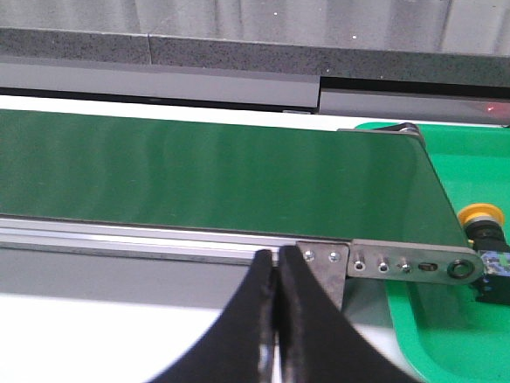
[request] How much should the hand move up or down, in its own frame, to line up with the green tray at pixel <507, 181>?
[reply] The gripper should go 10.7 centimeters down.
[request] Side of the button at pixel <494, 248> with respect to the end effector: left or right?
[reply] Right, as far as I can tell.
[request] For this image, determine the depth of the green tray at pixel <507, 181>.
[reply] Its depth is about 45.5 centimeters.
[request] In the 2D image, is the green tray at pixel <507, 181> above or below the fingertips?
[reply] The green tray at pixel <507, 181> appears above the fingertips in the 2D image.
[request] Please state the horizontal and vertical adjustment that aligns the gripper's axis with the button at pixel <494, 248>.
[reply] The gripper should go 15.6 centimeters right and 10.0 centimeters down.
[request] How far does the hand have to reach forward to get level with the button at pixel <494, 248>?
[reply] It's 18.0 centimeters.
